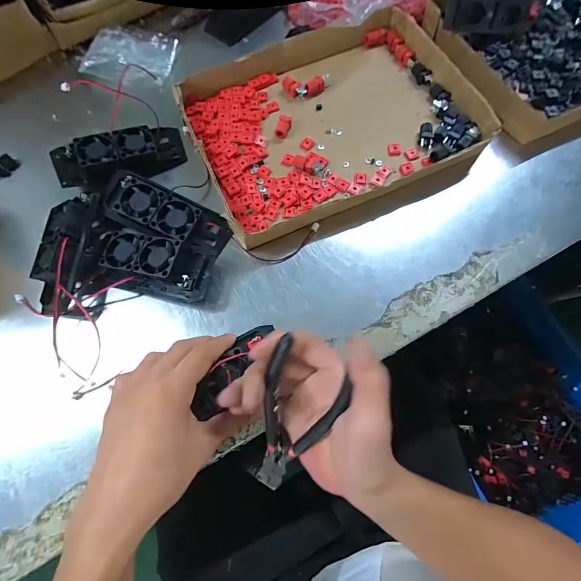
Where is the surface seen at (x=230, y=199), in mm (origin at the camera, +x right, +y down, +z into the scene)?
(-66, -101, 364)

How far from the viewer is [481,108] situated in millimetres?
374

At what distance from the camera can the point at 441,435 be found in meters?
0.58

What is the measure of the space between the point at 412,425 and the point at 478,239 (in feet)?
1.32

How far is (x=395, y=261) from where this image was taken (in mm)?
347

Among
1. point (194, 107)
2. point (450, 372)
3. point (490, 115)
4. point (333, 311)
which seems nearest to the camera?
point (333, 311)

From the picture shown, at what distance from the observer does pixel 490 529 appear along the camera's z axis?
273mm

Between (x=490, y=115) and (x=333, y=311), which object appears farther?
(x=490, y=115)

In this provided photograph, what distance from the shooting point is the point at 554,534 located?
0.910 ft

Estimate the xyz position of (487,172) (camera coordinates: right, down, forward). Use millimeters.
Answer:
(226, -136, 382)

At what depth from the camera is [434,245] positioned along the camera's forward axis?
35.0 cm

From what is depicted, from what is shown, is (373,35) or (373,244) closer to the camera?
(373,244)

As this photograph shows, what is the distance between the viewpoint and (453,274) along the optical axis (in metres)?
0.34

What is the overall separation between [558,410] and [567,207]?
0.70 meters

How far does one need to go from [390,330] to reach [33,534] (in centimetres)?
35.8

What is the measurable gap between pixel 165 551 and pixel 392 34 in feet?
2.55

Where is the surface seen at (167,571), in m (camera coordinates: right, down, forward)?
(-0.172, 0.391, 0.455)

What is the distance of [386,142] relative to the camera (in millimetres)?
389

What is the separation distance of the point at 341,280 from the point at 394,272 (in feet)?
0.18

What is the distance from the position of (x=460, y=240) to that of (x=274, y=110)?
0.27 metres

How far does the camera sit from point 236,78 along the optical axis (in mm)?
412

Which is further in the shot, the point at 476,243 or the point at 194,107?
the point at 194,107

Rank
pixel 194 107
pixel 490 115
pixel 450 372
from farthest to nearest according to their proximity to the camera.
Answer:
1. pixel 450 372
2. pixel 194 107
3. pixel 490 115
